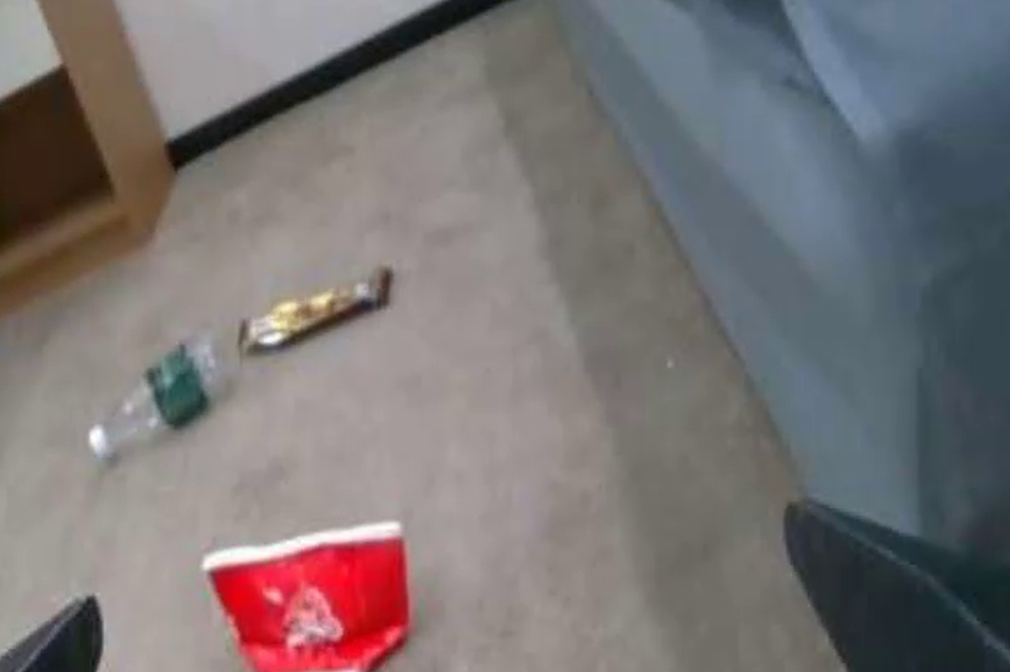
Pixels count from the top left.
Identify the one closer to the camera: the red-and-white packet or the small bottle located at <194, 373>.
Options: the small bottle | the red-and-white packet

the red-and-white packet

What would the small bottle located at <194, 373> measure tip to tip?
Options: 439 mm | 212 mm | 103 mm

212 mm

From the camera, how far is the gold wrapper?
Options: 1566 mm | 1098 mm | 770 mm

1098 mm

